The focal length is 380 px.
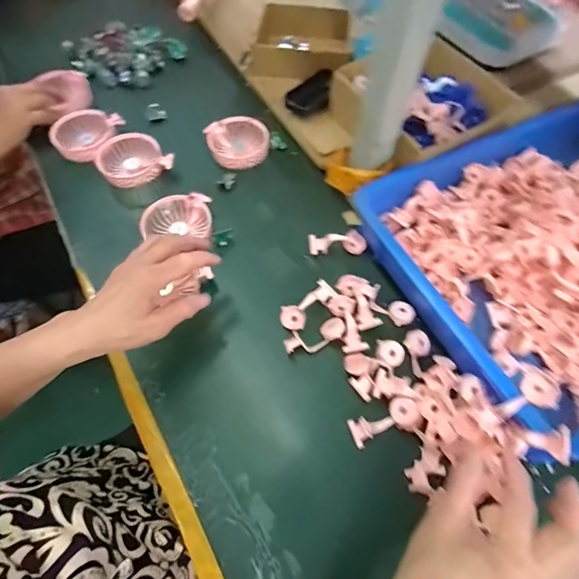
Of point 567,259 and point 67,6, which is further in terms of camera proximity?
point 67,6

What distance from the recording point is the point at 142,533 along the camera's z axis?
338 mm

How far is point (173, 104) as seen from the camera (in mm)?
680

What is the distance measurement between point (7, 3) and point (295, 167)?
0.79m

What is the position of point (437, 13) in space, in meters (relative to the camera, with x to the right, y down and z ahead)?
(0.271, -0.506, 0.699)

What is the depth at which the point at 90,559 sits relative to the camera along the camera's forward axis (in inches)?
9.93

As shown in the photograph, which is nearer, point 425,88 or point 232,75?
point 425,88

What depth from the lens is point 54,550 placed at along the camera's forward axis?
24.1cm

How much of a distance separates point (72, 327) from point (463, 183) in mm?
509

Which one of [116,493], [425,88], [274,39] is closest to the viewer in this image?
[116,493]

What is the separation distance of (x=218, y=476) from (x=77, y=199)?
1.628 ft

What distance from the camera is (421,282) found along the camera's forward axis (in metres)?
0.47

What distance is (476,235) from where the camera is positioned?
0.49 metres

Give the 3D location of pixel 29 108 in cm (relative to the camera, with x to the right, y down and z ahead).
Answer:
(-40.1, -27.9, 58.7)

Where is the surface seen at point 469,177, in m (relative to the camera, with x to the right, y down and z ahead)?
(0.250, -0.156, 0.530)

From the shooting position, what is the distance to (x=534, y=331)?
451 mm

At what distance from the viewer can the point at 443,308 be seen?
455 mm

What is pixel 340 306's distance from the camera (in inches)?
18.50

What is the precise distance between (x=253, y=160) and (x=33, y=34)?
72.1cm

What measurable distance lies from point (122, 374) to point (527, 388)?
424 millimetres

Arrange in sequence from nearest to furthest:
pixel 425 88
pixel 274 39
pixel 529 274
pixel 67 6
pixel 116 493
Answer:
pixel 116 493
pixel 529 274
pixel 425 88
pixel 274 39
pixel 67 6

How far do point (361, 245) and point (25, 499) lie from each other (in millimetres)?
428

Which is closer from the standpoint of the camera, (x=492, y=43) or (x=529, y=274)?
(x=529, y=274)
